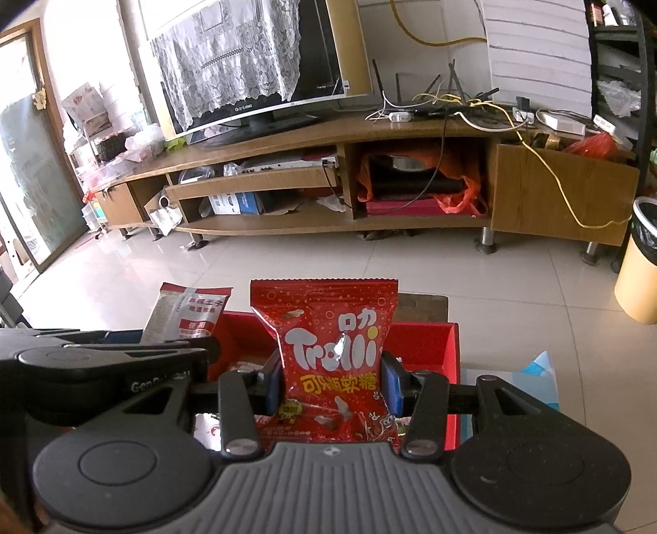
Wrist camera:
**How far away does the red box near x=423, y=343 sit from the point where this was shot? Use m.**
0.307 meters

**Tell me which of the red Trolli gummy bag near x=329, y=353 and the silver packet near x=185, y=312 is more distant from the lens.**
the silver packet

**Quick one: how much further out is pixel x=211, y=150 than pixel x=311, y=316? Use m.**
0.815 meters

